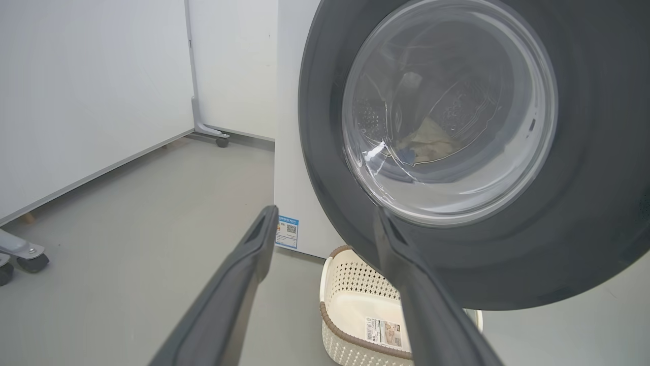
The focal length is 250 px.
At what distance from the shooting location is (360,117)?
489 mm

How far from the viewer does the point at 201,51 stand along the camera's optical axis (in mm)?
1075

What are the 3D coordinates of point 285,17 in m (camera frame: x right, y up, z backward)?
(-0.064, 0.265, -0.404)

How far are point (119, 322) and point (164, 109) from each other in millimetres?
839

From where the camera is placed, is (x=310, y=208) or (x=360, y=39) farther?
(x=310, y=208)

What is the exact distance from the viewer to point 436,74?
0.444 metres

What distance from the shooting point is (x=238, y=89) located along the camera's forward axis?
3.690ft

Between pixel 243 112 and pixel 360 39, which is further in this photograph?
pixel 243 112

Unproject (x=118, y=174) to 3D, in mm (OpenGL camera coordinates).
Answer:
(-827, 12, -970)

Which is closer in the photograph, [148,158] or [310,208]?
[310,208]

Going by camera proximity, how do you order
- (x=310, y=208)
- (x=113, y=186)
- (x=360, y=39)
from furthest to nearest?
(x=113, y=186) > (x=310, y=208) > (x=360, y=39)

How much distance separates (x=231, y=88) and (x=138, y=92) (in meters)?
0.360

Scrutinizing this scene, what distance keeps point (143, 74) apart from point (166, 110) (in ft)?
0.589

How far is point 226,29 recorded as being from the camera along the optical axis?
99.8 cm

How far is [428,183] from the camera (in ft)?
1.726

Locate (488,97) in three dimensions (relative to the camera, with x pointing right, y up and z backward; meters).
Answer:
(0.295, 0.144, -0.438)

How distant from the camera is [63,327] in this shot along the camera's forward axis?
48.1 cm

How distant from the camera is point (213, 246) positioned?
27.99 inches

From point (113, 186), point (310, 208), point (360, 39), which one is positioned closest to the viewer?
point (360, 39)

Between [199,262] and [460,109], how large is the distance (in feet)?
2.352

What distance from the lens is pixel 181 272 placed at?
0.630 m

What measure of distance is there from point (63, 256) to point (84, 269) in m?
0.087

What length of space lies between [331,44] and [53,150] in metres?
0.879
